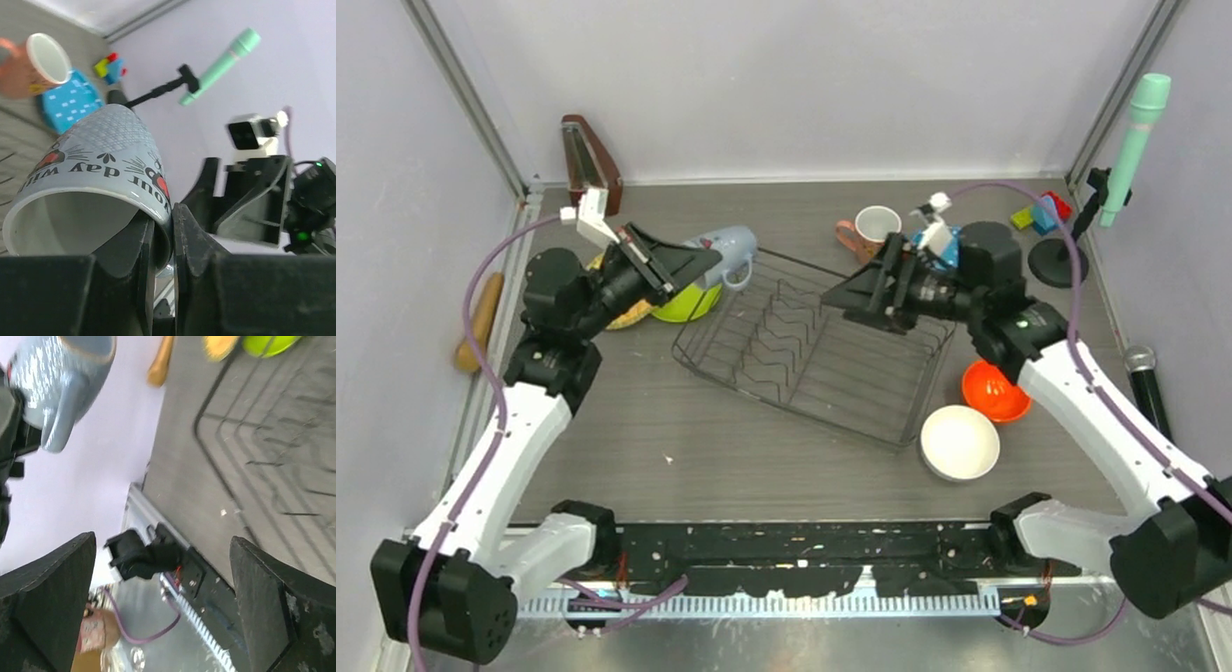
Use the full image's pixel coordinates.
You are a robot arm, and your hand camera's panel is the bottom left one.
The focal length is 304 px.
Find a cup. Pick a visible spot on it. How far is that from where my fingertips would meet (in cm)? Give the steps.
Where the fingertips would meet: at (160, 539), depth ≈ 14.9 cm
Cup: at (61, 378), depth ≈ 20.7 cm
Ahead = object depth - fingertip depth = 20.7 - 14.9 = 5.8 cm
Right of the fingertips ≈ -7.0 cm
Down from the fingertips ≈ -10.4 cm
Distance = √(ahead² + right² + down²) = √(5.8² + (-7.0)² + (-10.4)²) = 13.8 cm
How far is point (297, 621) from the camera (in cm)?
7.2
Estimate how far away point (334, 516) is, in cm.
35.5
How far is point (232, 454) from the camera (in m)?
0.512
